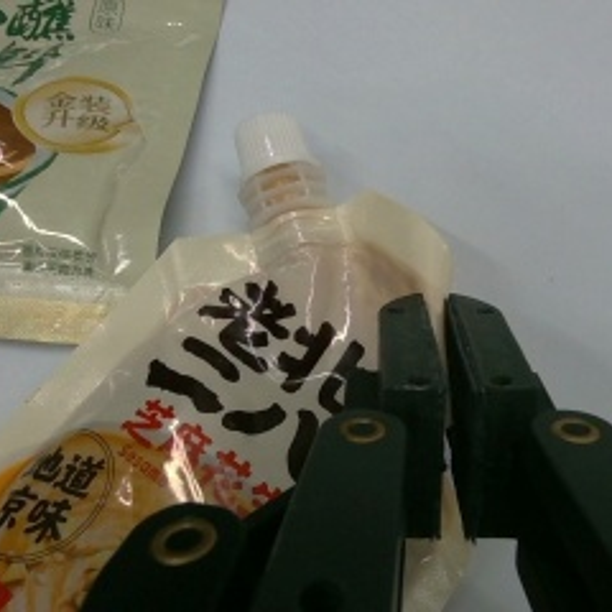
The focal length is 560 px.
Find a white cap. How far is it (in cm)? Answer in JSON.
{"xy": [269, 138], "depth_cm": 13.3}
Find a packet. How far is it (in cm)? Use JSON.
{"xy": [21, 113], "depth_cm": 14.1}
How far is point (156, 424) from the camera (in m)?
0.091
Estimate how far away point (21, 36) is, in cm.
16.6
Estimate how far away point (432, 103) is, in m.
0.171
